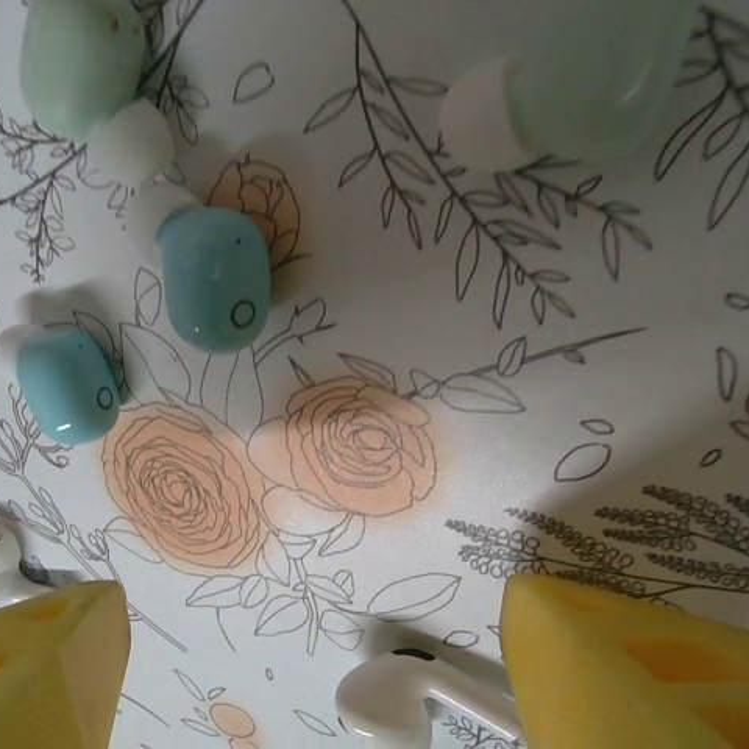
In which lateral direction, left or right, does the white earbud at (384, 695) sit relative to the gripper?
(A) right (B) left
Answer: A
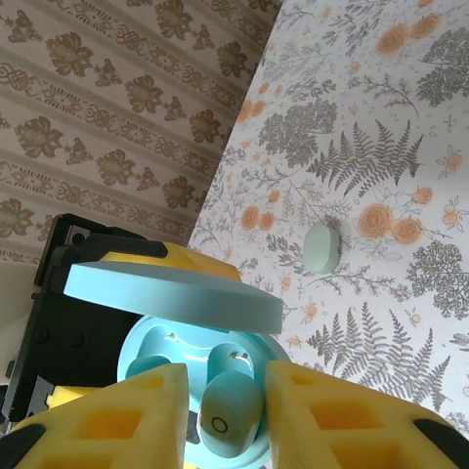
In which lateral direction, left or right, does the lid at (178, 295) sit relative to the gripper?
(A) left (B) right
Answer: A
